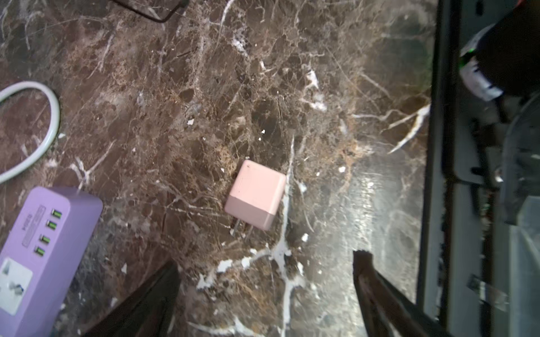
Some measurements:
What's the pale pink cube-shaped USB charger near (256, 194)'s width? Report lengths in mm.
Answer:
41 millimetres
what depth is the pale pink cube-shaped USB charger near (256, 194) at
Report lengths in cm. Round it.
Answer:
15 centimetres
